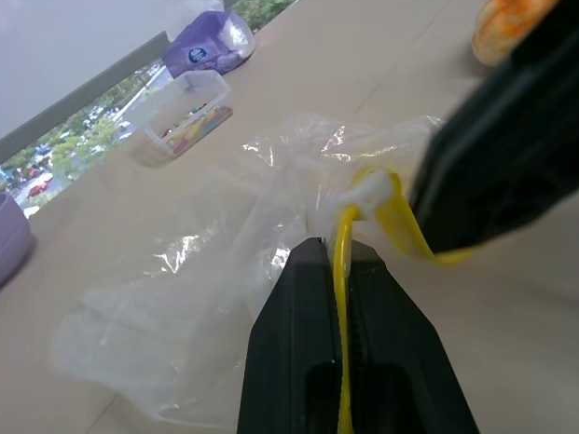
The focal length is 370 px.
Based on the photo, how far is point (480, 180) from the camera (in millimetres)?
76

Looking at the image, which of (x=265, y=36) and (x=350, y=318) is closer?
(x=350, y=318)

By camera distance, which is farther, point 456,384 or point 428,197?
point 428,197

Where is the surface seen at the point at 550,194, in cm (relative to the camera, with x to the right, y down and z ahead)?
(5.3, -0.5, 7.3)

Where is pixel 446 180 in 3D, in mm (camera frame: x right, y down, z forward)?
(34, -8, 80)

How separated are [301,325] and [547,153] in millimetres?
57

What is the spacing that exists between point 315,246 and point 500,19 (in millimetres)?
222

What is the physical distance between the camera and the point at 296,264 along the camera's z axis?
0.075 meters

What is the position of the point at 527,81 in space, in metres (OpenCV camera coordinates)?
(0.045, -0.026, 0.069)

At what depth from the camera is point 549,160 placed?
0.230 feet

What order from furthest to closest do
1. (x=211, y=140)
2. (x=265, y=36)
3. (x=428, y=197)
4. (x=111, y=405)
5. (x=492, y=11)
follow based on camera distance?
(x=265, y=36) > (x=211, y=140) > (x=492, y=11) > (x=111, y=405) > (x=428, y=197)

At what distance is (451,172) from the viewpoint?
0.258ft

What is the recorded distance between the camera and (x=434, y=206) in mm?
84

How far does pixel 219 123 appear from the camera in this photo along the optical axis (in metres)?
0.382

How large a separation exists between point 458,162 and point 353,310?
0.128 ft

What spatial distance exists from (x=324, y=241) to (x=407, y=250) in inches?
1.29

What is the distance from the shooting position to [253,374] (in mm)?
59

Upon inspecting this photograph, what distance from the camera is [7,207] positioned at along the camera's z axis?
317 mm

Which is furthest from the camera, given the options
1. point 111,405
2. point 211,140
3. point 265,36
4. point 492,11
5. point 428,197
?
point 265,36

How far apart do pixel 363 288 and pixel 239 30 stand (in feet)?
1.467

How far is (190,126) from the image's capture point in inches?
15.02

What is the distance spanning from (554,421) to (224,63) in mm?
447

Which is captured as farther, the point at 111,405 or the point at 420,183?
the point at 111,405
